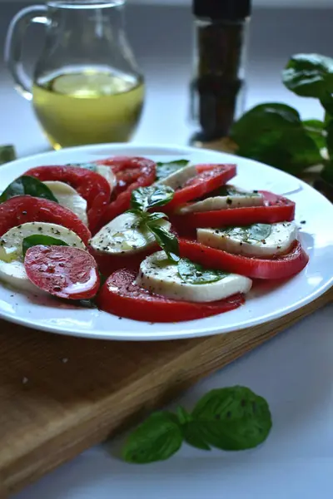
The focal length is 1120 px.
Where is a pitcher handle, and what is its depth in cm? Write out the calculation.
Position in the image: (18, 45)
Edge pixels: (16, 89), (27, 7)
Size in the image = √((27 − 16)² + (89 − 7)²) = 83 px
Physical size ≈ 6.8 cm
Distance from the camera = focal length × physical size / size in the image = 1120 × 6.8 / 83 = 91.8 cm
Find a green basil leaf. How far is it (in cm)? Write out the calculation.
Position in the image: (275, 138)
Edge pixels: (238, 121), (320, 160)
Size in the image = √((320 − 238)² + (160 − 121)²) = 91 px
Physical size ≈ 7.0 cm
Distance from the camera = focal length × physical size / size in the image = 1120 × 7.0 / 91 = 86.2 cm
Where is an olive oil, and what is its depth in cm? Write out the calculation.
Position in the image: (88, 107)
Edge pixels: (35, 111), (142, 104)
Size in the image = √((142 − 35)² + (111 − 104)²) = 107 px
Physical size ≈ 8.5 cm
Distance from the camera = focal length × physical size / size in the image = 1120 × 8.5 / 107 = 89.0 cm
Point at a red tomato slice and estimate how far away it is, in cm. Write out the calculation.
Position in the image: (154, 303)
Edge pixels: (99, 293), (242, 303)
Size in the image = √((242 − 99)² + (303 − 293)²) = 143 px
Physical size ≈ 7.9 cm
Distance from the camera = focal length × physical size / size in the image = 1120 × 7.9 / 143 = 61.9 cm
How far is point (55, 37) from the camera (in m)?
0.897
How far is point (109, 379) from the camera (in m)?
0.611
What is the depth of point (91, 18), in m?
0.891
